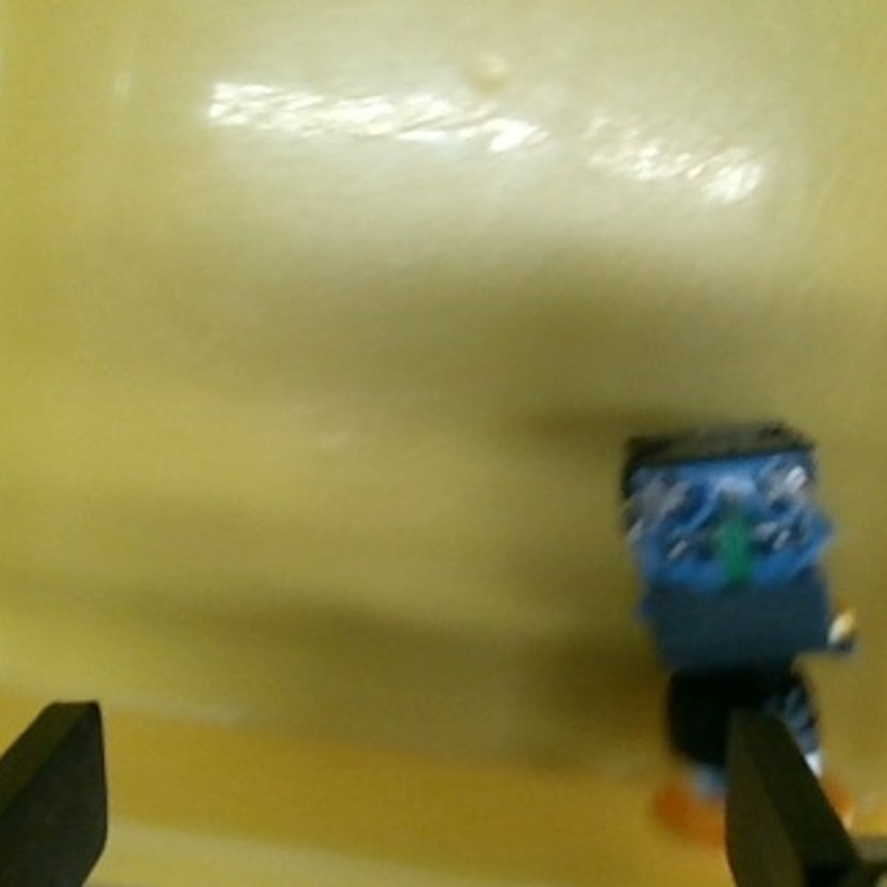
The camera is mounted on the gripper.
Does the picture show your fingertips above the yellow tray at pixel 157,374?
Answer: no
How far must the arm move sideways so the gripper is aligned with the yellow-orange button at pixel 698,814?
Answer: 5.2 cm right
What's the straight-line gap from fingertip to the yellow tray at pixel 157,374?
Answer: approx. 10.2 cm
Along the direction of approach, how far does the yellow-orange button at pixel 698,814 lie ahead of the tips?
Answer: approx. 4.3 cm
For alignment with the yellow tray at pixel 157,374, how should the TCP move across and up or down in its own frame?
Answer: 6.0 cm left; 4.7 cm up
